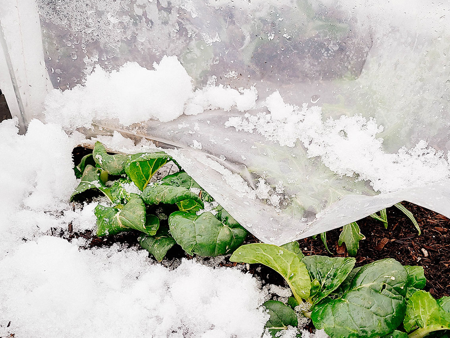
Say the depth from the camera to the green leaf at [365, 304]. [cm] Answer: 41.0
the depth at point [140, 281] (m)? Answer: 0.468
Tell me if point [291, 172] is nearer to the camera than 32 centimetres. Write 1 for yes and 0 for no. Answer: 0
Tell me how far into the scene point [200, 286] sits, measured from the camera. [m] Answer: 0.461
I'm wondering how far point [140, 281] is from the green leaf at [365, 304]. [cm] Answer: 22.8
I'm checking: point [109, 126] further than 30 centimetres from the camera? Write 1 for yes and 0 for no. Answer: 1
